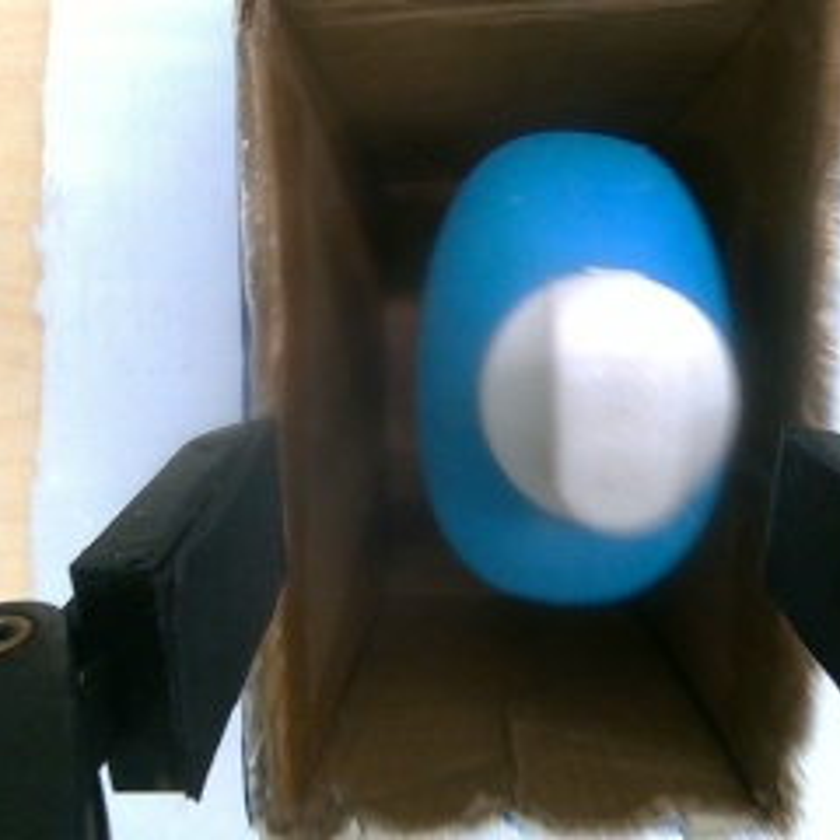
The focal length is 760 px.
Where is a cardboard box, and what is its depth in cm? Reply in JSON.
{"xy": [309, 526], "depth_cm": 15.0}
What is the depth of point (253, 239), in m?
0.125
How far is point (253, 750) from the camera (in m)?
0.131
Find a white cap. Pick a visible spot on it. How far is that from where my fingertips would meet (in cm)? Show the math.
Where the fingertips would meet: at (518, 464), depth: about 11.2 cm
White cap: at (607, 421), depth: about 9.7 cm
Ahead = object depth - fingertip depth = 9.7 - 11.2 = -1.5 cm
Right of the fingertips: about 1.0 cm
Down from the fingertips: about -0.6 cm
Distance = sqrt(ahead^2 + right^2 + down^2) = sqrt((-1.5)^2 + 1.0^2 + (-0.6)^2) = 1.9 cm
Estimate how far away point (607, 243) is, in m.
0.123
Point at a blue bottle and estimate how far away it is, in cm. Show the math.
Pixel: (495, 246)
Edge pixels: (579, 134), (579, 603)
Size in pixels = 603 - 134 = 469 px
Physical size: about 8.2 cm
Depth = focal length * physical size / size in pixels = 760 * 8.2 / 469 = 13.3 cm
